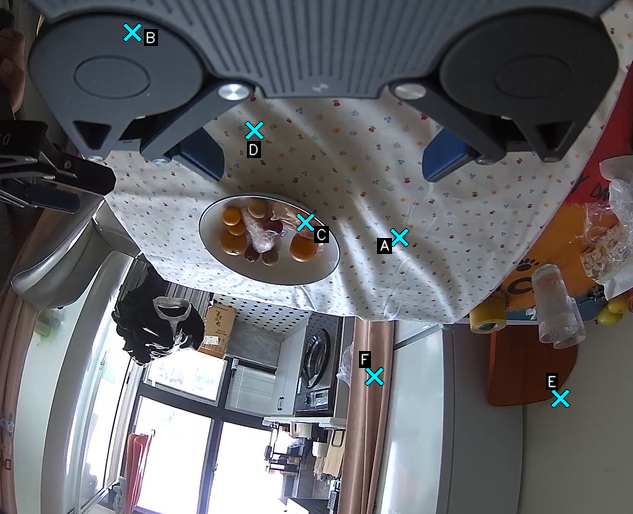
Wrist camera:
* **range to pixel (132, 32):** 35 mm.
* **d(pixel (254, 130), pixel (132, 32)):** 293 mm.
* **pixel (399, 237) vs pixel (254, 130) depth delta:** 105 mm.
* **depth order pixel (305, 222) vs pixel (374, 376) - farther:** Pixel (374, 376).
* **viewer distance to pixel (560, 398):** 849 mm.
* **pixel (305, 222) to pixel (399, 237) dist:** 136 mm.
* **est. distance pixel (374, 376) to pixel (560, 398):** 878 mm.
